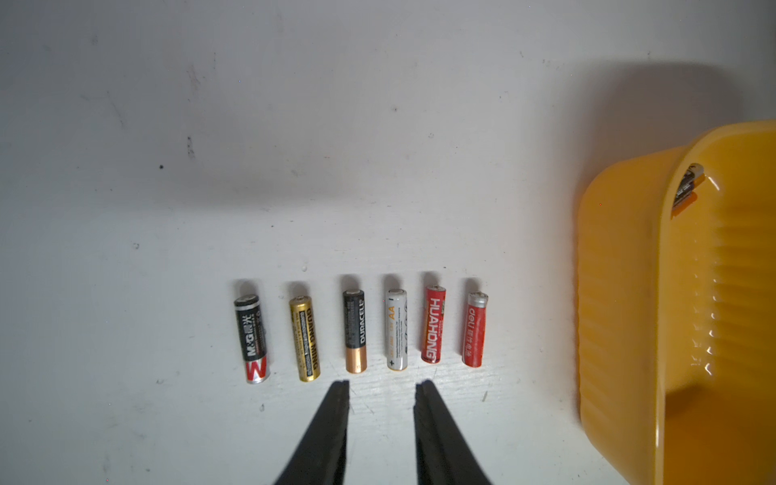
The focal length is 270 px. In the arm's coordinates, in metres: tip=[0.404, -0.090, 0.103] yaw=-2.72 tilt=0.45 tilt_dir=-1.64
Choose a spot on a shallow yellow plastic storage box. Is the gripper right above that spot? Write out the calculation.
Shallow yellow plastic storage box: at (677, 278)
Spot straight below the gripper: (358, 315)
Offset right in the picture ≈ 0.271 m
Offset up in the picture ≈ 0.006 m
Picture right, in the arm's axes = (cos(yaw), sin(yaw)) = (cos(-2.72), sin(-2.72)) = (-0.912, -0.409)
Picture up, in the arm's axes = (-sin(yaw), cos(yaw)) = (0.409, -0.912)
Move = offset right * picture right + offset up * picture up = 0.271 * (-0.912, -0.409) + 0.006 * (0.409, -0.912) = (-0.245, -0.116) m
Target = tip + move = (0.404, -0.090) + (-0.245, -0.116) = (0.159, -0.206) m
Length of the move = sqrt((-0.245)^2 + (-0.116)^2) = 0.271 m
Lined up (within 0.02 m)? 0.271 >= 0.02, so no
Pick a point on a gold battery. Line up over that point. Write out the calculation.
Gold battery: at (300, 304)
Spot straight below the gripper: (358, 315)
Offset right in the picture ≈ -0.034 m
Offset up in the picture ≈ 0.009 m
Picture right, in the arm's axes = (cos(yaw), sin(yaw)) = (cos(-2.72), sin(-2.72)) = (-0.912, -0.409)
Picture up, in the arm's axes = (-sin(yaw), cos(yaw)) = (0.409, -0.912)
Move = offset right * picture right + offset up * picture up = -0.034 * (-0.912, -0.409) + 0.009 * (0.409, -0.912) = (0.035, 0.006) m
Target = tip + move = (0.404, -0.090) + (0.035, 0.006) = (0.439, -0.084) m
Length of the move = sqrt(0.035^2 + 0.006^2) = 0.036 m
Lined up before the move (within 0.02 m)? 0.036 >= 0.02, so no
